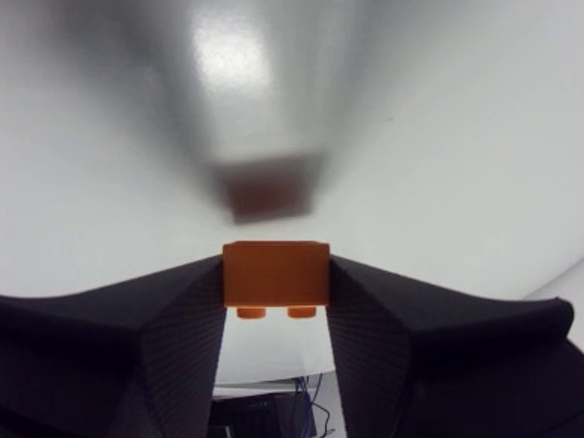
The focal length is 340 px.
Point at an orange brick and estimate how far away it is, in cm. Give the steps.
Position in the image: (276, 277)
Opposite edges: (276, 241), (276, 306)
Apparent size = 306 - 241 = 65 px
Physical size ≈ 1.9 cm
Distance = focal length × physical size / apparent size = 340 × 1.9 / 65 = 9.9 cm
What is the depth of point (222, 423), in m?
0.92
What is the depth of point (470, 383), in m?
0.03
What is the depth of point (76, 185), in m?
0.10
